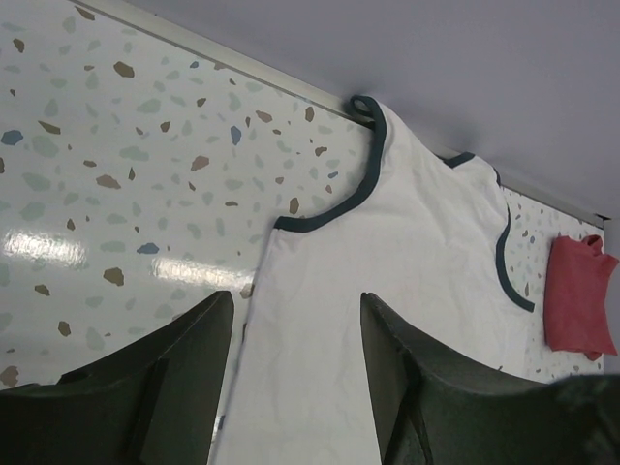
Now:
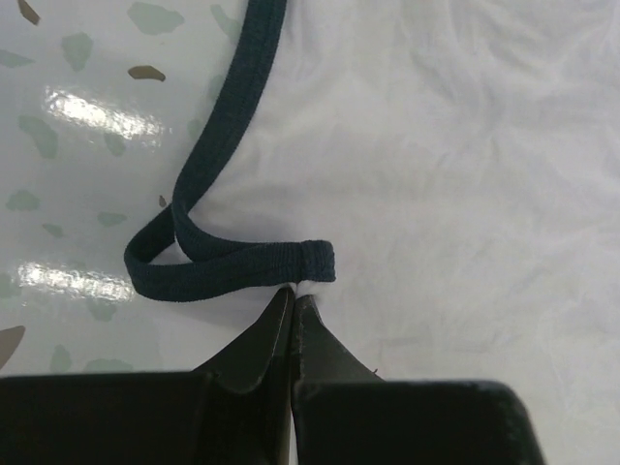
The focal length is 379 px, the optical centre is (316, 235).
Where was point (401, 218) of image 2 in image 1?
[332, 252]
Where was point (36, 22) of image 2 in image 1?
[194, 190]
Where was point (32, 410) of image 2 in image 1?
on the gripper
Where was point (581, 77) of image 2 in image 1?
[392, 189]
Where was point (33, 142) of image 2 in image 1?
[191, 233]
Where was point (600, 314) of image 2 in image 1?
[428, 290]
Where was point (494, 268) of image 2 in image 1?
[375, 272]
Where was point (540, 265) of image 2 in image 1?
[395, 269]
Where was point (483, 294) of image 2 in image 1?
[373, 284]
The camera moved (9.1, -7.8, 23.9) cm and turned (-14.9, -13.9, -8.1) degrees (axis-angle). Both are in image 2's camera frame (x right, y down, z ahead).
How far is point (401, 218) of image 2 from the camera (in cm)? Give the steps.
Match in image 1: (332, 252)
Lens distortion: small
With the camera's turn undone = (332, 252) rotated by (14.9, 13.9, 8.1) degrees = (433, 160)
Shift in y = 160 − 218 = -58 px
Pixels from centre = 160 − 235 = -75 px
Depth = (focal length × move down − pixels from centre × move ahead) ÷ shift = (379 × (-7.8) − (-75) × 23.9) ÷ (-58) = (-2956.2 − (-1792.5)) ÷ (-58) = -1163.7 ÷ (-58) = 20.1 cm
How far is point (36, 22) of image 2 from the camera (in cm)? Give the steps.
Match in image 1: (194, 190)
Lens distortion: small
With the camera's turn undone = (194, 190) rotated by (14.9, 13.9, 8.1) degrees = (300, 78)
Shift in x = 300 − 36 = 264 px
Pixels from centre = 300 − 316 = -16 px
Depth = (focal length × move right − pixels from centre × move ahead) ÷ shift = (379 × 9.1 − (-16) × 23.9) ÷ 264 = (3448.9 − (-382.4)) ÷ 264 = 3831.3 ÷ 264 = 14.5 cm
